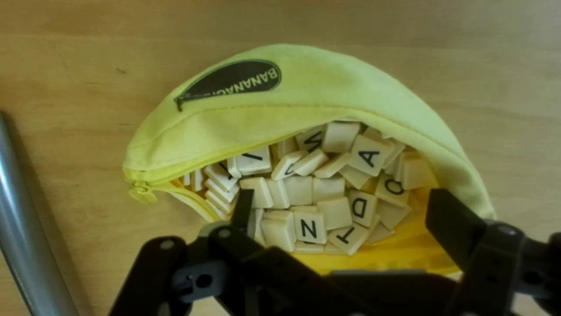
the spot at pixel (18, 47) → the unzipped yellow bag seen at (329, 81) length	17.6 cm
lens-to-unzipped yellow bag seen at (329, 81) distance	14.6 cm
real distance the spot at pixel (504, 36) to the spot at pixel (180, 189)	19.1 cm
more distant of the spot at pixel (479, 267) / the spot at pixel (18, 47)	The spot at pixel (18, 47)
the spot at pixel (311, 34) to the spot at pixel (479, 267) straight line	13.7 cm
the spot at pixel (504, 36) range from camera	17.4 cm
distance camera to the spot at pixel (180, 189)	16.8 cm
